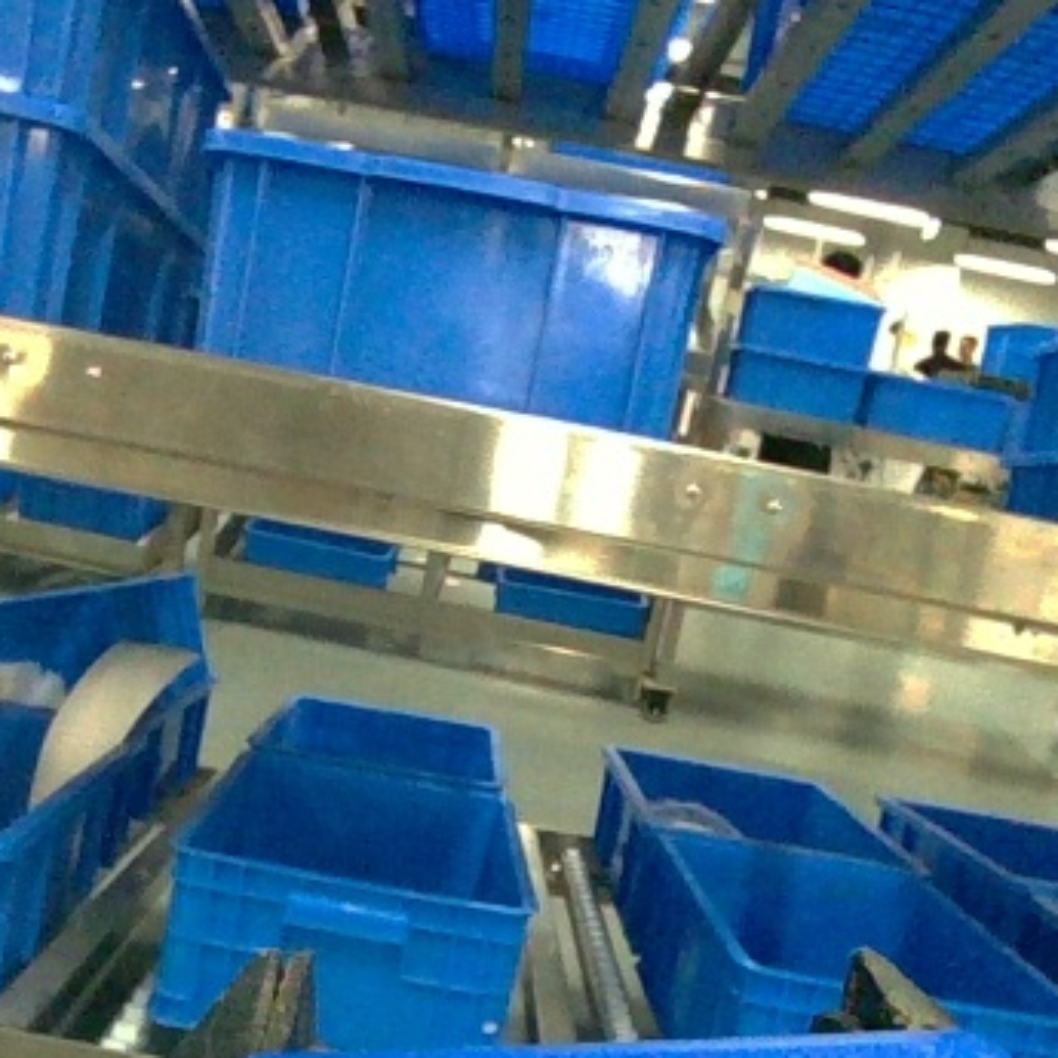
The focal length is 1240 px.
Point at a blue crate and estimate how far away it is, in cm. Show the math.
Position in the image: (427, 912)
Edge pixels: (172, 879), (523, 936)
Apparent size = sqrt((523 - 172)^2 + (936 - 879)^2) = 356 px
Actual size: about 30.7 cm
Depth = focal length * actual size / apparent size = 1240 * 30.7 / 356 = 106.9 cm
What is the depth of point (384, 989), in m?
1.094
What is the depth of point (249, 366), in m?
0.836
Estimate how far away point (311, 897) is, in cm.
106.3
